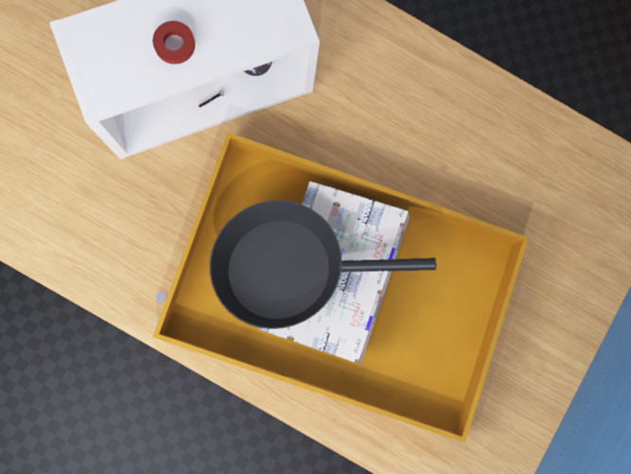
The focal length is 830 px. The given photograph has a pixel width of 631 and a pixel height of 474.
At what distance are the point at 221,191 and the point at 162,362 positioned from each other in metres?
0.793

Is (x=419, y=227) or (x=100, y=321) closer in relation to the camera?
(x=419, y=227)

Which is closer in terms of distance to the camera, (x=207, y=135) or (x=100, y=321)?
(x=207, y=135)

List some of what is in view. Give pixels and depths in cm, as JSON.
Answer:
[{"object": "pan", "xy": [284, 264], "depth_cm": 153.9}]

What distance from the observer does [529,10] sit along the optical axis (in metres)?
2.405

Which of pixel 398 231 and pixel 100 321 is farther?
pixel 100 321

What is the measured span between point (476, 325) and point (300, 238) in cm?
38.5

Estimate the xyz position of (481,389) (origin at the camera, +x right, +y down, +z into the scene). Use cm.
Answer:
(30.6, 28.2, 152.8)

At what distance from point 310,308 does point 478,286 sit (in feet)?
1.146

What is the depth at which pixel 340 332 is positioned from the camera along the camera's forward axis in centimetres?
151.6

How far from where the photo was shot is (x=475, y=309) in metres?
1.616

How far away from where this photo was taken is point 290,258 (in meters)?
1.542

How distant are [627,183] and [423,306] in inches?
19.13

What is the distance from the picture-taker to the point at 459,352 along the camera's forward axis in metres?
1.606

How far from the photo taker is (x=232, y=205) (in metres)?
1.618

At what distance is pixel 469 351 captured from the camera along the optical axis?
1607 mm

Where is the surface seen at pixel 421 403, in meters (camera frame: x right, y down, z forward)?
(0.202, 0.320, 1.592)

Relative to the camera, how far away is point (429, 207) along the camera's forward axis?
1.561 metres
